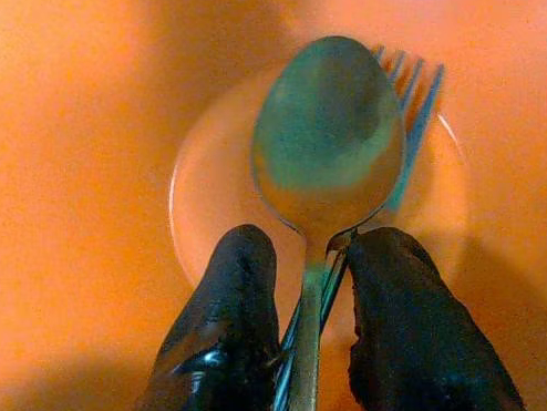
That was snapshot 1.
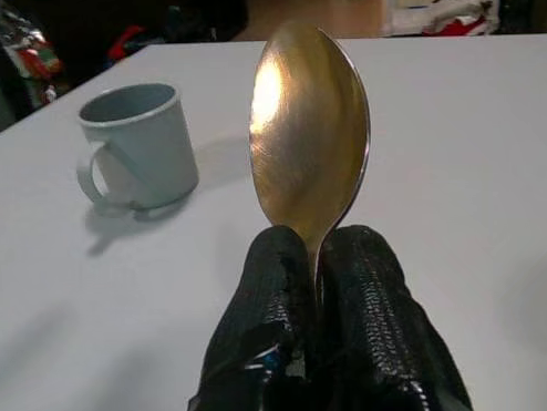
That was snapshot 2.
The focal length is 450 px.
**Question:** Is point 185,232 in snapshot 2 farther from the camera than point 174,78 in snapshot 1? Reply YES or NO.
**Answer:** YES

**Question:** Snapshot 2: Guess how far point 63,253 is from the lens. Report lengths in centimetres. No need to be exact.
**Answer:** 33

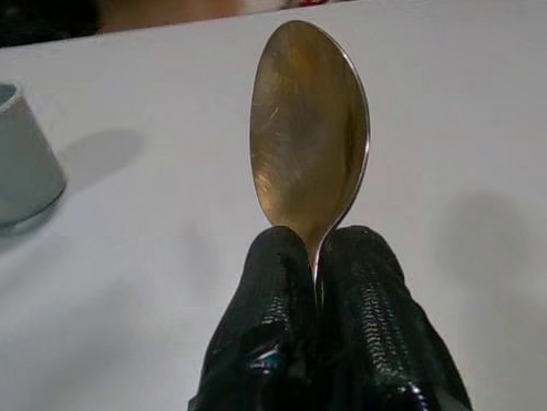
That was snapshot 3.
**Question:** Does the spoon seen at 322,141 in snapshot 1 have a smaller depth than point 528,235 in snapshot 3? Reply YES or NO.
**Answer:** YES

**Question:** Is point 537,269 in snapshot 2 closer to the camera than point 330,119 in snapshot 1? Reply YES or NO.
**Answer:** NO

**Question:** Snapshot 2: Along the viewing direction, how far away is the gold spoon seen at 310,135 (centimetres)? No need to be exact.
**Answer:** 12

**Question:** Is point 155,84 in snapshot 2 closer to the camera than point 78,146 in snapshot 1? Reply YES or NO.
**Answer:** NO

